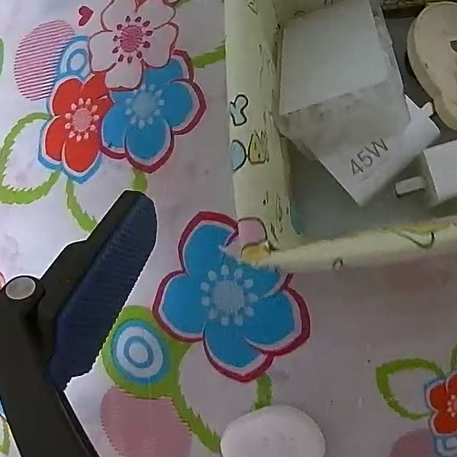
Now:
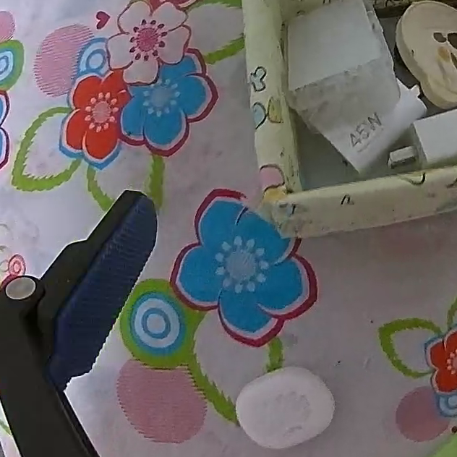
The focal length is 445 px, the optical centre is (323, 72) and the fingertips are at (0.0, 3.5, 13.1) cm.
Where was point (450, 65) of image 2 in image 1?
out of view
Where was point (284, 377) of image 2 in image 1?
[272, 417]
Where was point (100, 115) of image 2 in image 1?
[80, 123]
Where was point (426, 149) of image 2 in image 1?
[436, 182]
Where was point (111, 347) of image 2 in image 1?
[98, 367]
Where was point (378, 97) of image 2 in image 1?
[384, 119]
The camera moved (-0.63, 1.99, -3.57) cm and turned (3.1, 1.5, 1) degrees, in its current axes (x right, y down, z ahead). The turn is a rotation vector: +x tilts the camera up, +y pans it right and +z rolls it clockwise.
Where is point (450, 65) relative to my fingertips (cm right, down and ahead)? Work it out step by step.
Match in image 1: out of view, so can't triangulate
Depth ~ 26.9 cm
Right of the camera ~ 7.9 cm
Down from the camera ~ -0.4 cm
From the fingertips = (right, down, depth) - fingertips = (7.9, -0.4, 26.9) - (0.0, 3.5, 13.1) = (7.9, -3.9, 13.8) cm
Would the fingertips close on that exact spot? no
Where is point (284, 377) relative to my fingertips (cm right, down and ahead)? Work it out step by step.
Match in image 1: (272, 417)
Lens distortion: too large to triangulate
Depth ~ 19.9 cm
Right of the camera ~ -2.1 cm
Down from the camera ~ 16.5 cm
From the fingertips = (right, down, depth) - fingertips = (-2.1, 16.5, 19.9) - (0.0, 3.5, 13.1) = (-2.1, 13.0, 6.8) cm
Would the fingertips close on that exact spot? no
